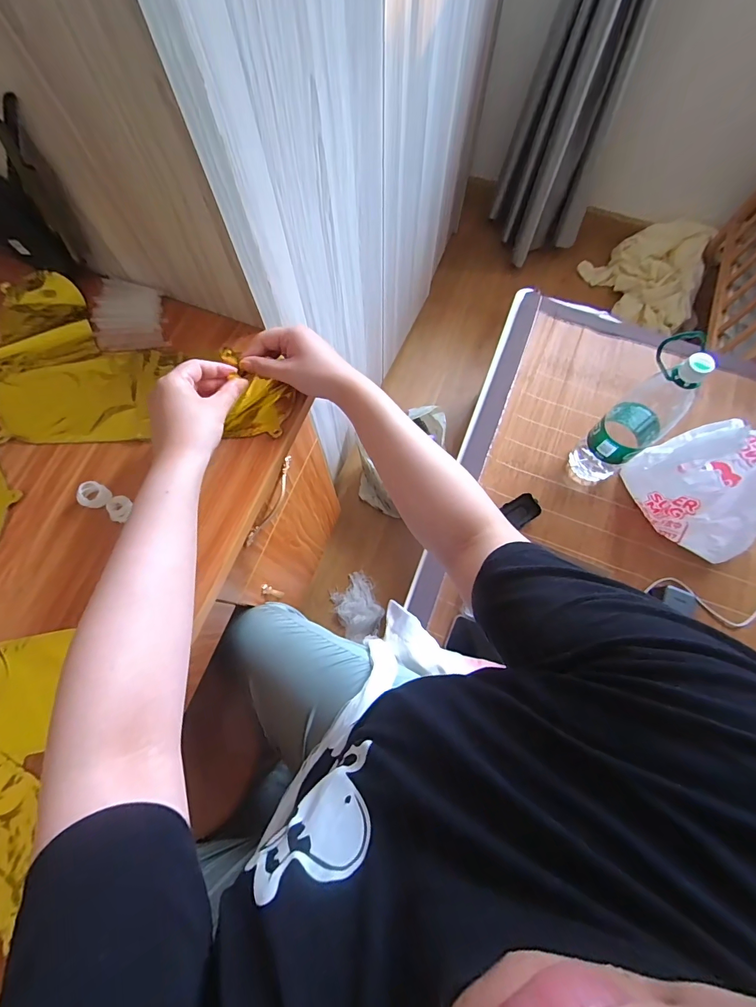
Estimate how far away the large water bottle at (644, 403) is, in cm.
65.6
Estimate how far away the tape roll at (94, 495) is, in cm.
44.4
